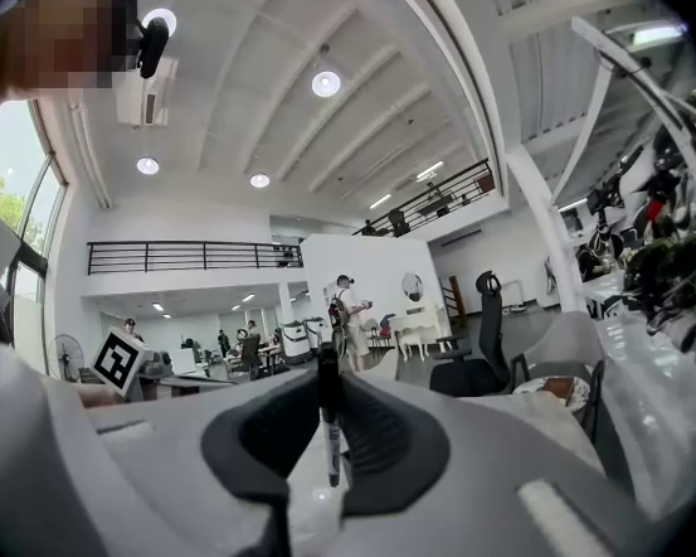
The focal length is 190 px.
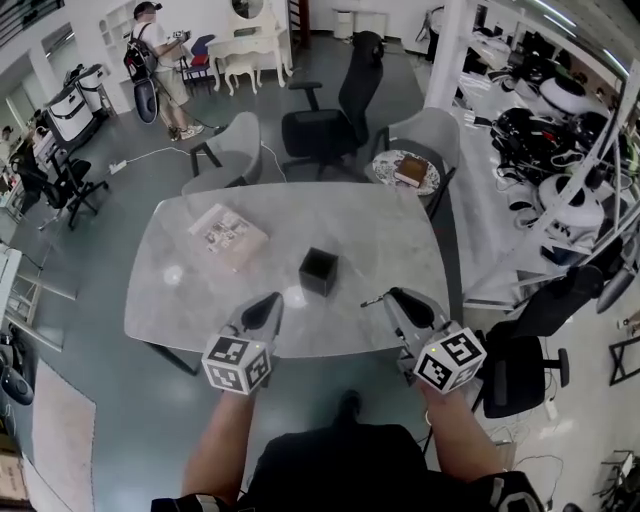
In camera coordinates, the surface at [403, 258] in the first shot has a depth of 3.9 m.
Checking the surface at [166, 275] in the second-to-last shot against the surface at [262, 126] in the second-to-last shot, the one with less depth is the surface at [166, 275] in the second-to-last shot.
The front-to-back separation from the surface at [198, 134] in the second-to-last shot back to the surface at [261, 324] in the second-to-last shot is 4.0 m.
